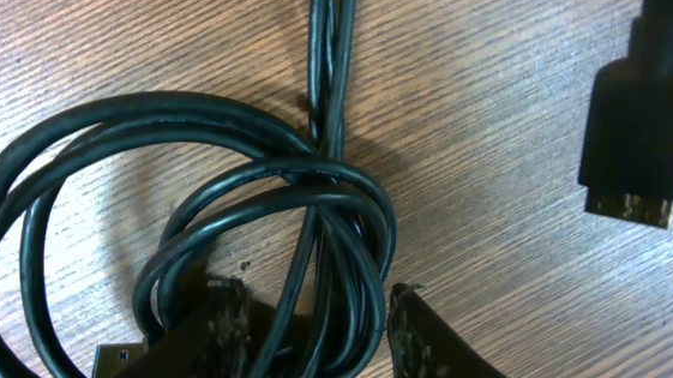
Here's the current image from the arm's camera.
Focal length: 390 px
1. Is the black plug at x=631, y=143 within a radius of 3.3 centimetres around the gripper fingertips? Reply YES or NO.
NO.
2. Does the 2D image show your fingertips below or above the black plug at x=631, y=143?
Below.
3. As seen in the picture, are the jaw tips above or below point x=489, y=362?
Above.
